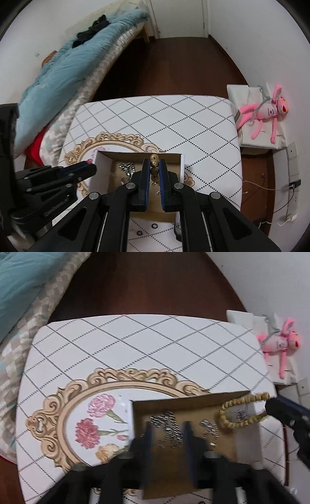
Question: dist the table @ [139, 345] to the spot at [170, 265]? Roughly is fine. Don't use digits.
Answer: One thousand three hundred ninety-six millimetres.

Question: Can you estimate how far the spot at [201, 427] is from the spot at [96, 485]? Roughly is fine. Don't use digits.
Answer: Two hundred five millimetres.

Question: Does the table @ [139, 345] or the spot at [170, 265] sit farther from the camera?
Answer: The spot at [170, 265].

